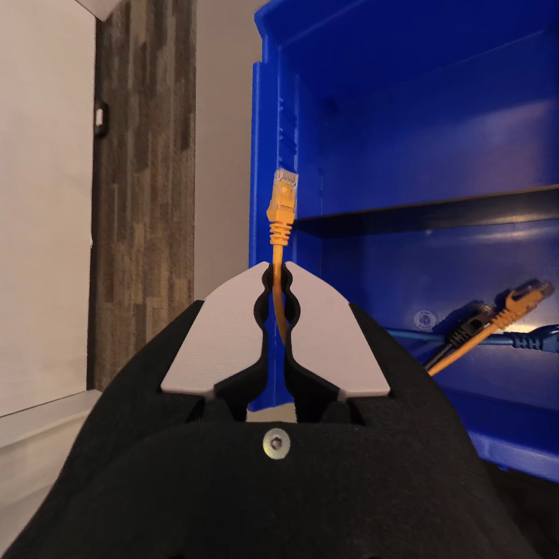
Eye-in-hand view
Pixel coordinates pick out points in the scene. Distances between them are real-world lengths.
The distance separating pixel (218, 98) and pixel (291, 98) is roughly 18.8 cm.
The distance separating pixel (483, 24) and pixel (259, 109) is roughly 16.5 cm.
The distance separating pixel (365, 293) and pixel (323, 287) is roughly 12.9 cm.
From the look of it, pixel (483, 24) is 16.1 cm from the camera.
The depth of pixel (365, 293) minus the depth of pixel (259, 109) comes out to 5.3 cm.
In the comparison between pixel (291, 98) and pixel (20, 425), the closer to the camera is pixel (291, 98).
Of pixel (323, 287) and pixel (218, 98), the one farther from the camera is pixel (218, 98).
